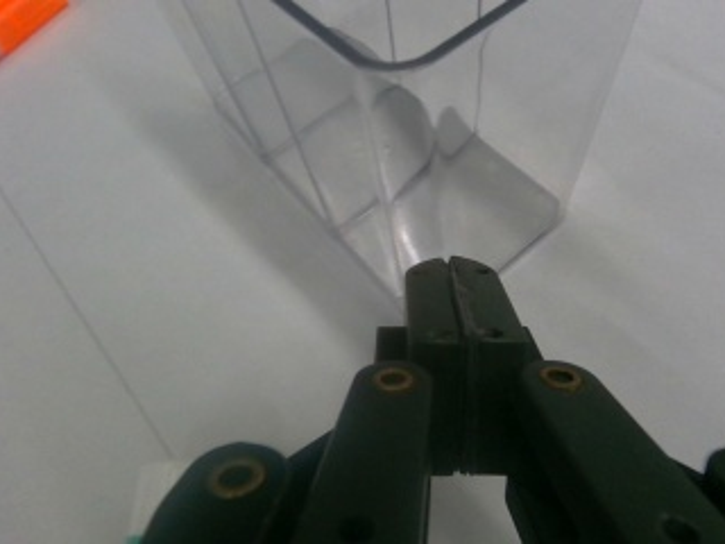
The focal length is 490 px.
> What's the spatial distance between the spot at (451, 55) and the spot at (10, 499), in centimetres?
Roughly 15.2 centimetres
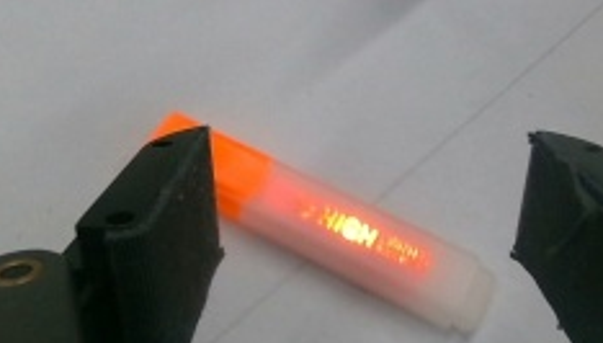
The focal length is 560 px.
> What's the spatial distance between the spot at (346, 9) and the spot at (501, 78), in centimetres?
Roughly 7.0 centimetres
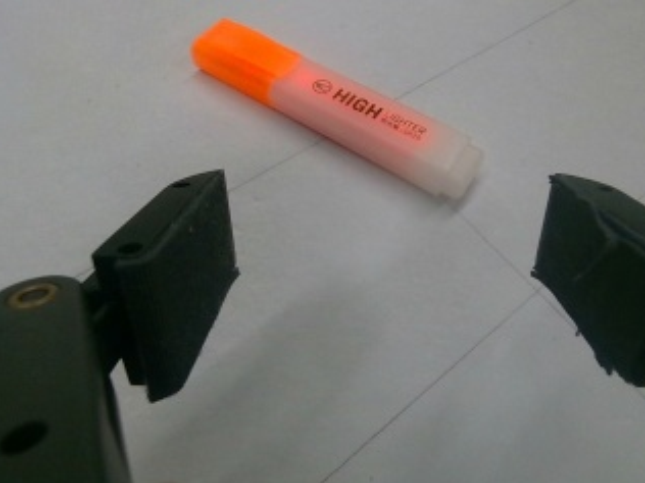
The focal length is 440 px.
> What's the spatial distance between the spot at (458, 84) and the spot at (186, 400), in centimetres?
Roughly 15.8 centimetres
